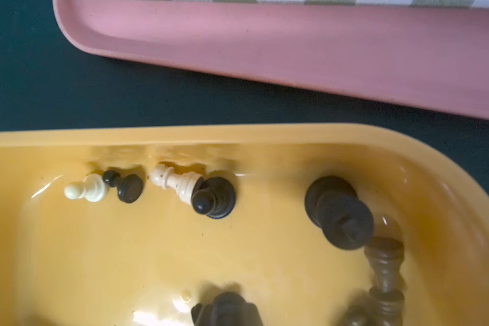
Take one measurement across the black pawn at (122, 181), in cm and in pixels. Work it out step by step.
Actual span ≈ 2.3 cm
Opposite edges: (110, 169), (138, 197)
Span in the image = √((138 − 110)² + (197 − 169)²) = 40 px
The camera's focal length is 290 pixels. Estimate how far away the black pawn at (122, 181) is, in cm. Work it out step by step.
Distance from the camera = focal length × actual span / span in the image = 290 × 2.3 / 40 = 16.7 cm
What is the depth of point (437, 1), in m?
0.129
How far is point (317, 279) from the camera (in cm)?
15.0
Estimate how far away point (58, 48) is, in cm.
19.6
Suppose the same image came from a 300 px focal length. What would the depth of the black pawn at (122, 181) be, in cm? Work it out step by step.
Distance from the camera = focal length × actual span / span in the image = 300 × 2.3 / 40 = 17.2 cm
